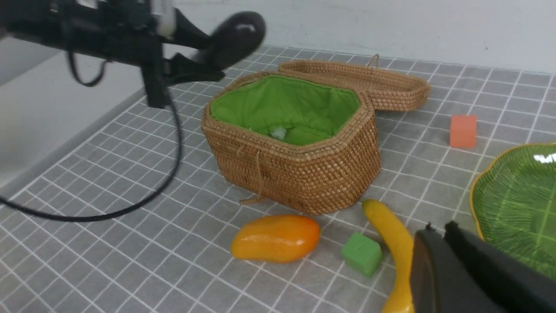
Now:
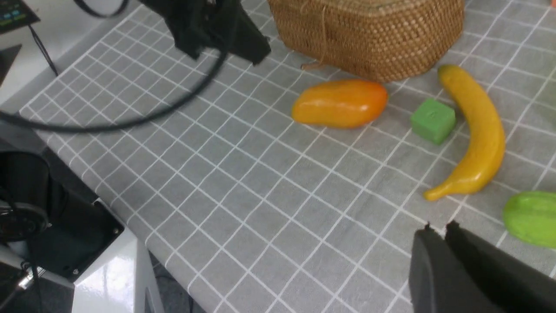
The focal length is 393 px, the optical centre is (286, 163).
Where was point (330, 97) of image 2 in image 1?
[267, 233]
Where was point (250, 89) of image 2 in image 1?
[191, 224]
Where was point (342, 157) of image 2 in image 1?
[282, 293]
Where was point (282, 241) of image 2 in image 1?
out of view
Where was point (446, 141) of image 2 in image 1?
[376, 273]
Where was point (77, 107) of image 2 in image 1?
[8, 247]
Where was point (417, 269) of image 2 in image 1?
on the gripper
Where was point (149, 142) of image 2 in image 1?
[83, 285]
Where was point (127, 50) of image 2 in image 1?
[69, 185]
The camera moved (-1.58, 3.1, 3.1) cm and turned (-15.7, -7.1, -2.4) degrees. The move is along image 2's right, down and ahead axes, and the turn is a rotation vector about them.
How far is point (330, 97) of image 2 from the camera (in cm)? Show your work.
In image 1: (267, 233)
Lens distortion: small
With the camera's turn undone = (267, 233) rotated by (15.7, 7.1, 2.4) degrees = (315, 125)
Disparity in y = 125 - 97 = 28 px
Pixels from centre = 125 - 163 = -38 px
Depth = (focal length × move down - pixels from centre × move ahead) / disparity = (393 × 3.1 - (-38) × 3.1) / 28 = (1218.3 - (-117.8)) / 28 = 1336.1 / 28 = 47.7 cm
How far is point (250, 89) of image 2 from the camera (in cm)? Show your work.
In image 1: (191, 224)
Lens distortion: small
With the camera's turn undone = (191, 224) rotated by (15.7, 7.1, 2.4) degrees = (242, 112)
Disparity in y = 112 - 89 = 23 px
Pixels from centre = 112 - 163 = -51 px
Depth = (focal length × move down - pixels from centre × move ahead) / disparity = (393 × 3.1 - (-51) × 3.1) / 23 = (1218.3 - (-158.1)) / 23 = 1376.4 / 23 = 59.8 cm
